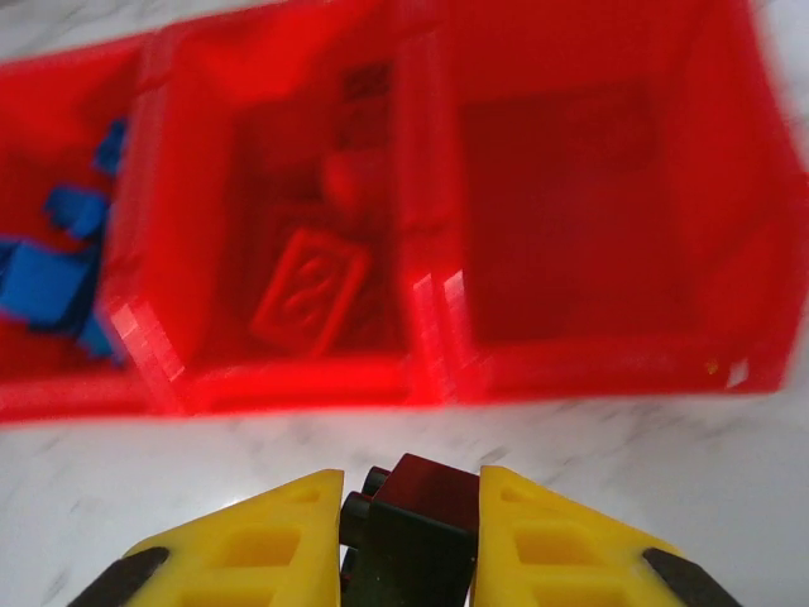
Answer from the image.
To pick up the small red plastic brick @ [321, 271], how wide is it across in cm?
3.5
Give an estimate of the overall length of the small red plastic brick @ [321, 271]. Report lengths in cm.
5.2
